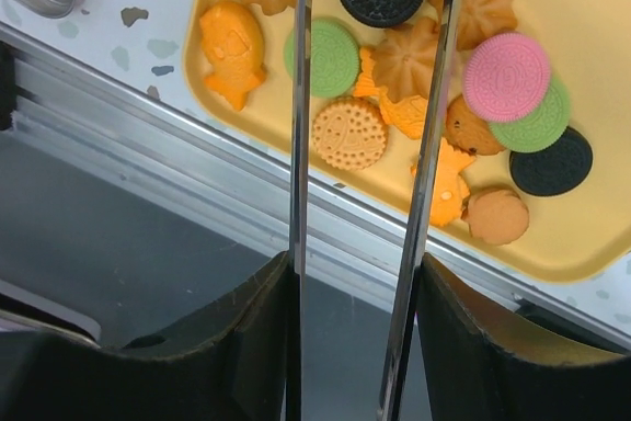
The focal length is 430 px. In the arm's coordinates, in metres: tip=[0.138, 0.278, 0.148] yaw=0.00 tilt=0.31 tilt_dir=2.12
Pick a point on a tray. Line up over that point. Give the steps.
Tray: at (605, 3)
Going straight down, the gripper lands at: (392, 120)
Error right in the picture ≈ 0.101 m
Error up in the picture ≈ 0.064 m
Picture right, in the arm's axes = (cos(yaw), sin(yaw)) = (cos(0.00), sin(0.00)) = (1.000, 0.000)
Picture up, in the arm's axes = (-sin(yaw), cos(yaw)) = (0.000, 1.000)
Move = error right · picture right + error up · picture up = 0.101 · (1.000, 0.000) + 0.064 · (0.000, 1.000) = (0.101, 0.064) m
Target = tip + move = (0.138, 0.278) + (0.101, 0.064) = (0.239, 0.342) m
Distance to move = √(0.101² + 0.064²) = 0.120 m
Lined up before the move (within 0.02 m)? 0.120 ≥ 0.02, so no
